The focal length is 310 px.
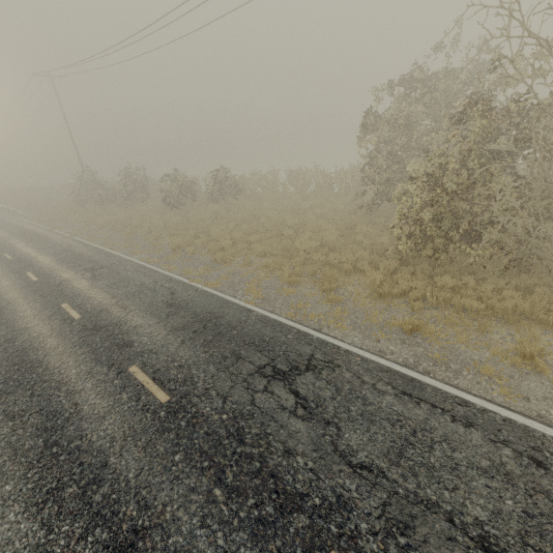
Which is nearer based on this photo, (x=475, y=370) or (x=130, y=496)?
(x=130, y=496)

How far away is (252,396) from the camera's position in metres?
6.44

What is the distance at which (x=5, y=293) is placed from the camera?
13297mm

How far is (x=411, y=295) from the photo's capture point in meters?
9.01

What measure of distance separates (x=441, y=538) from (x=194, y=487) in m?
3.51

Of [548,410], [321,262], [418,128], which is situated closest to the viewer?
[548,410]

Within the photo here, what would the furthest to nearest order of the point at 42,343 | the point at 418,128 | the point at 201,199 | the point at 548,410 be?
the point at 201,199 → the point at 418,128 → the point at 42,343 → the point at 548,410

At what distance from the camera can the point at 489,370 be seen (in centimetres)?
636

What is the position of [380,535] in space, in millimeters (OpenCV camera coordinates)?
(1350, 3353, 4135)

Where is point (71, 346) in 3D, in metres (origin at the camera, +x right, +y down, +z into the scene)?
(-5.94, 2.01, 8.99)

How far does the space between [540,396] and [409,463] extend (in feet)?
10.1

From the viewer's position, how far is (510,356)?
6779 mm

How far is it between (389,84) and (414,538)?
602 inches

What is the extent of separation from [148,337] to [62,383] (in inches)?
85.8

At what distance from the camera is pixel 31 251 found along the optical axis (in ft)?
60.8

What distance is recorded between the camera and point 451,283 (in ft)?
28.8

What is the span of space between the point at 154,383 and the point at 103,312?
184 inches

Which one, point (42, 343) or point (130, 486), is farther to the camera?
point (42, 343)

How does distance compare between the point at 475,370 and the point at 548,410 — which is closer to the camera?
the point at 548,410

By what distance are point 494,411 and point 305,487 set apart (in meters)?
3.58

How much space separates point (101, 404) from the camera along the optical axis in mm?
6840

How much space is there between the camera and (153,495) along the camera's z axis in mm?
4992

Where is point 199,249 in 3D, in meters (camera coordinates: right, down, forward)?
(-3.86, -1.36, 15.50)
